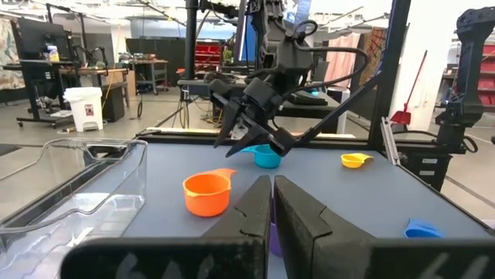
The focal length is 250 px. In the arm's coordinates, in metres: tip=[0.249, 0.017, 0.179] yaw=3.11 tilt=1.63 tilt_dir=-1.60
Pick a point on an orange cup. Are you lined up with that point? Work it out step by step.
Orange cup: at (206, 186)
Spot straight below the gripper: below the image
Offset right in the image ≈ -0.078 m
Offset up in the image ≈ 0.287 m
Image right, in the arm's axes = (cos(yaw), sin(yaw)) = (cos(3.11), sin(3.11)) = (-1.000, 0.032)
Image up, in the arm's axes = (-sin(yaw), cos(yaw)) = (-0.032, -1.000)
Move = offset right × image right + offset up × image up = -0.078 × (-1.000, 0.032) + 0.287 × (-0.032, -1.000) = (0.069, -0.289) m
New position = tip + move = (0.249, 0.017) + (0.069, -0.289) = (0.318, -0.272) m
Length of the move = √(0.069² + (-0.289)²) = 0.297 m
Lined up (within 0.02 m)? 0.297 ≥ 0.02, so no
